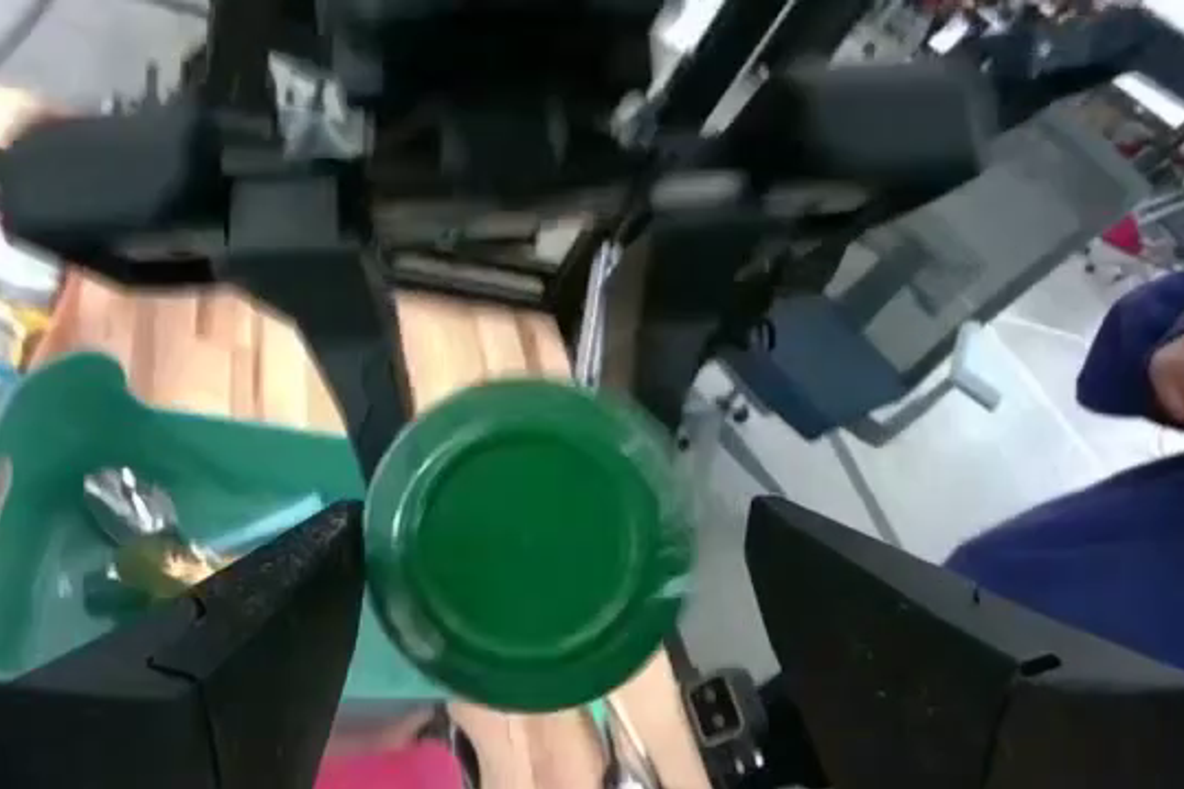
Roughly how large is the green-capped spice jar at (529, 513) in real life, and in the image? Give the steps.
Actual span ~ 4.1 cm
Edges: (529, 381), (529, 710)
Apparent span = 710 - 381 = 329 px
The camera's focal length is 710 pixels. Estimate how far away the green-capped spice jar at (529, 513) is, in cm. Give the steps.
Distance = focal length * actual span / apparent span = 710 * 4.1 / 329 = 8.8 cm
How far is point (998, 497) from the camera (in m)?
2.52
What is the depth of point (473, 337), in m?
0.71
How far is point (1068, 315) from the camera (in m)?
3.84
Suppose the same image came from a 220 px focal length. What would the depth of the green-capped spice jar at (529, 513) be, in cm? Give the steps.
Distance = focal length * actual span / apparent span = 220 * 4.1 / 329 = 2.7 cm
